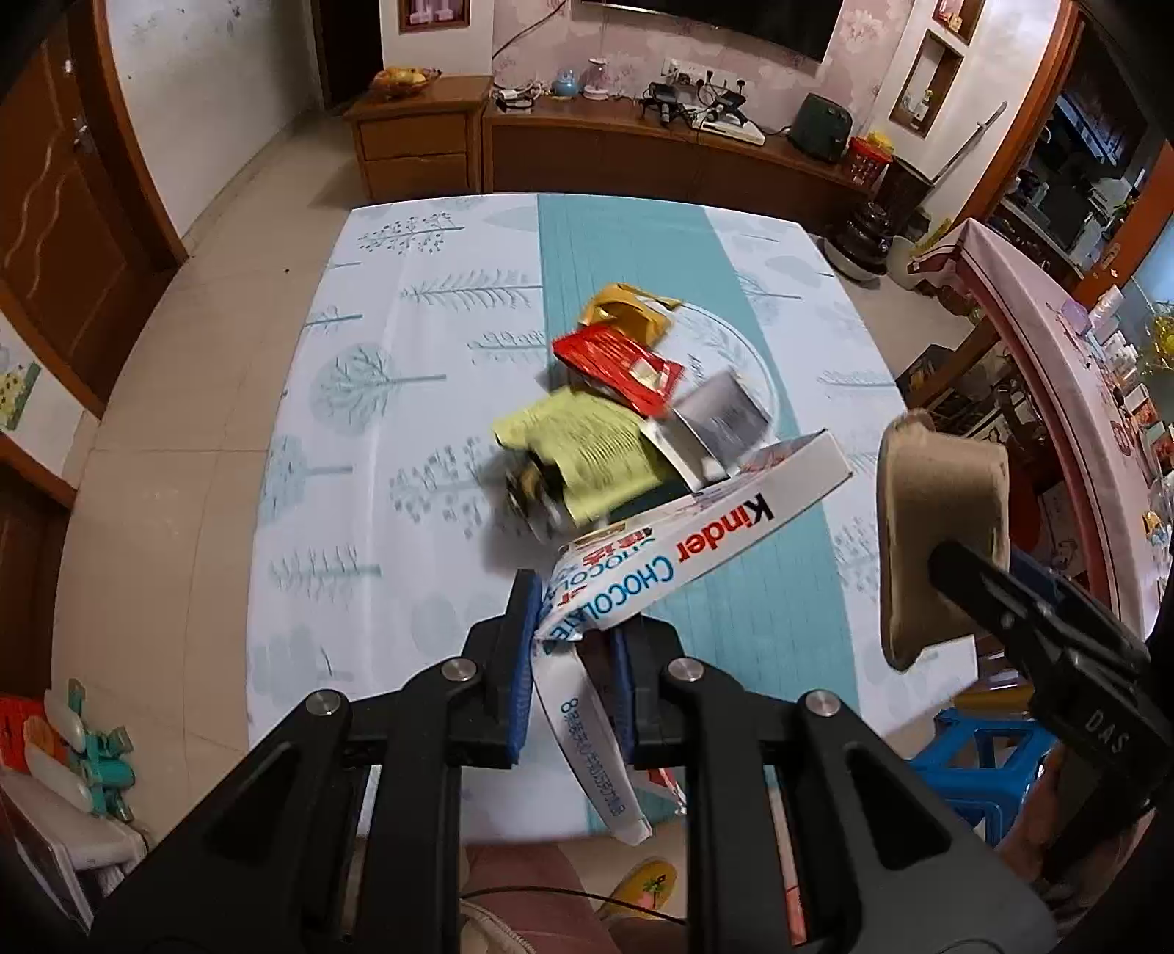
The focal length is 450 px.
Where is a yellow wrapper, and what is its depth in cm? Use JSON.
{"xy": [637, 312], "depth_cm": 38.1}
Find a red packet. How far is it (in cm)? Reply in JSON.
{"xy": [601, 352], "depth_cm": 34.5}
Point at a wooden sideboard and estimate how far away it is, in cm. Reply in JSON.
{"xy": [564, 144], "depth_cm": 139.9}
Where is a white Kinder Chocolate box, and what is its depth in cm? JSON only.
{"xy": [617, 571], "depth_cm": 9.7}
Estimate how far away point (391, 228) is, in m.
0.47
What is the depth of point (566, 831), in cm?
23.1
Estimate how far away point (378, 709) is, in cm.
6.8
